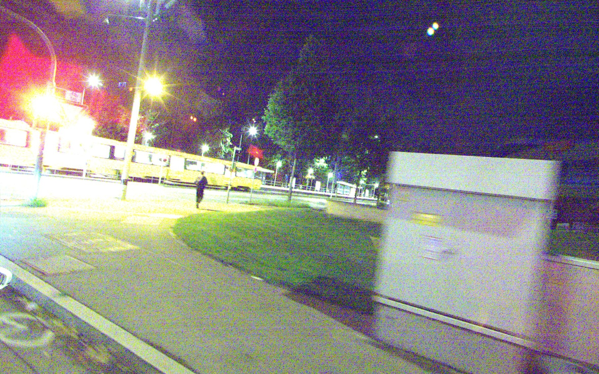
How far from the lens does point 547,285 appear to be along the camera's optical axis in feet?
9.31

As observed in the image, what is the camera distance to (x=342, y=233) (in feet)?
23.1

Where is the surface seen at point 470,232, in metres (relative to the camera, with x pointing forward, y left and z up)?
(2.86, -1.58, -0.33)

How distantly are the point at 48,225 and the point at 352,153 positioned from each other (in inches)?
1262

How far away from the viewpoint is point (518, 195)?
2.64 meters

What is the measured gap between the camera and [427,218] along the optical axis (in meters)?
3.03

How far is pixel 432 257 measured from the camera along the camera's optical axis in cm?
297

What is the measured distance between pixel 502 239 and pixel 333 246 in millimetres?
3762

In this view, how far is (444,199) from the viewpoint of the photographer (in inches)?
117

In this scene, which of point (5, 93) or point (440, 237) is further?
point (5, 93)

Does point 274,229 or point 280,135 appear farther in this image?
point 280,135

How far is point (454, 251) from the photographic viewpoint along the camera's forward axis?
2851mm

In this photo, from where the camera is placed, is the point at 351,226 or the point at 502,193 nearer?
the point at 502,193

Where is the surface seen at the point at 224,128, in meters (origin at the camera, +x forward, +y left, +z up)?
(58.87, 14.63, 12.29)

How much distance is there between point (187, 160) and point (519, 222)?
33.5 meters

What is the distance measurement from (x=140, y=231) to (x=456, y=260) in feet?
22.0

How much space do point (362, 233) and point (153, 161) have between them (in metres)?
30.9

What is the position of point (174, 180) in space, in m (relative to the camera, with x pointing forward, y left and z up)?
(33.01, 13.54, 1.55)

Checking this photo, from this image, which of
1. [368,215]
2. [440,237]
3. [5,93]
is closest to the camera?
[440,237]

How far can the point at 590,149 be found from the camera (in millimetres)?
38720

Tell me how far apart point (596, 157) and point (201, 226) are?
4963 centimetres

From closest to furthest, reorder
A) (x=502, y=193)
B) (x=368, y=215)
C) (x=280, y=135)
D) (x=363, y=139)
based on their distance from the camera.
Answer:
(x=502, y=193)
(x=368, y=215)
(x=280, y=135)
(x=363, y=139)

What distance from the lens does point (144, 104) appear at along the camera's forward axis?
4540cm
